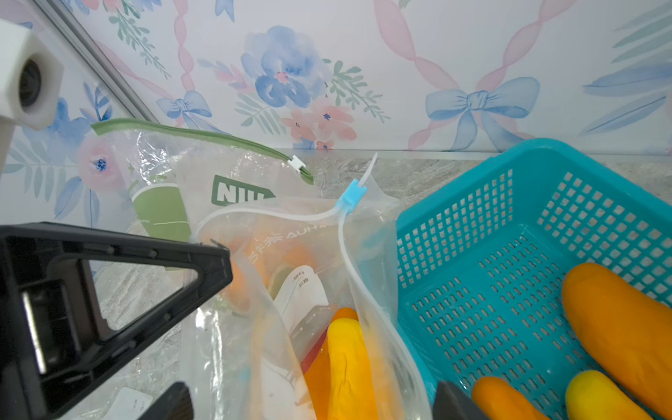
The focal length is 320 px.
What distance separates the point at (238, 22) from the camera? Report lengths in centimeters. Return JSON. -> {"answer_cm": 48.1}
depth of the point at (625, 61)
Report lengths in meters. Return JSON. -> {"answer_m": 0.392}
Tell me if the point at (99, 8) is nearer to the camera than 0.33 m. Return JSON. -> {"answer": false}
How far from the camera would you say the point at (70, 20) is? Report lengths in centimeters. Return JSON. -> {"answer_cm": 55.3}
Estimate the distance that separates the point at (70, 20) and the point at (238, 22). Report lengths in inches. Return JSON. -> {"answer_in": 13.7}
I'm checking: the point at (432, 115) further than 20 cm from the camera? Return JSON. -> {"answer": true}
